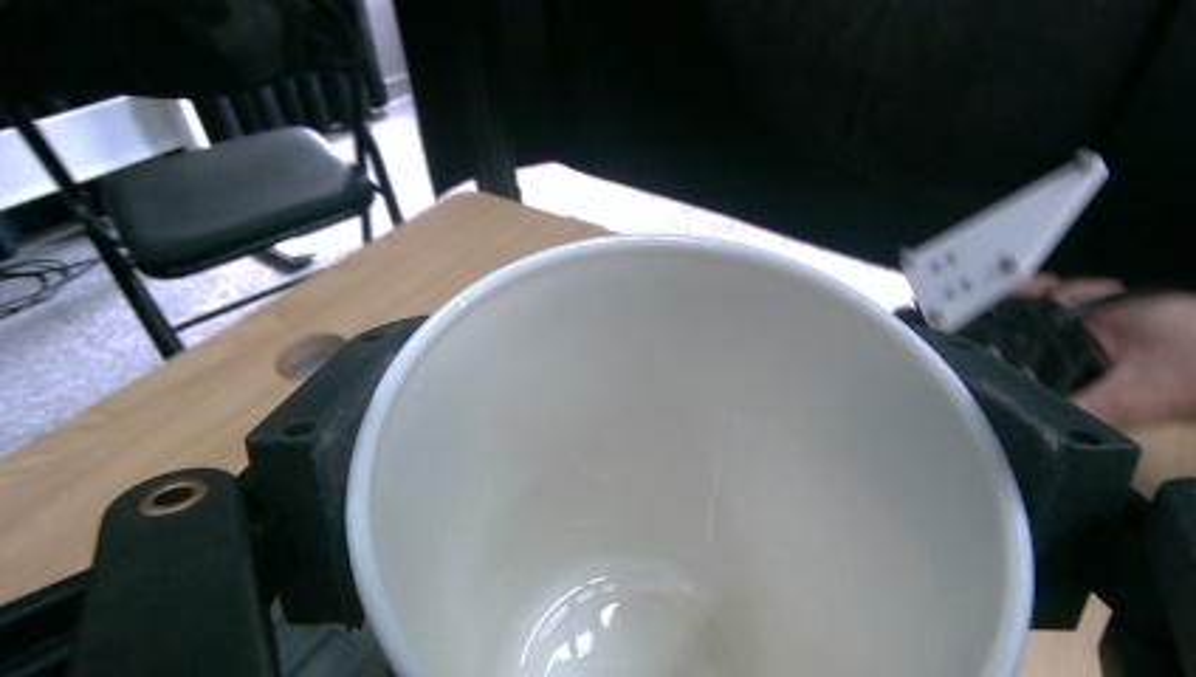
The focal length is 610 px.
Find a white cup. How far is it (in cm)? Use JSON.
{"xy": [678, 466], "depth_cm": 10.4}
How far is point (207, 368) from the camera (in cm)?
42.0
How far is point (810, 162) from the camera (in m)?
1.174
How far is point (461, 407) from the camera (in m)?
0.082
